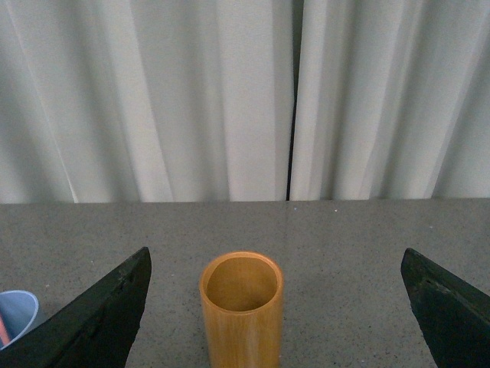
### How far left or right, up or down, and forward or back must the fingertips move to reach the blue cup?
10.0 in to the left, 8.6 in down and 5.5 in forward

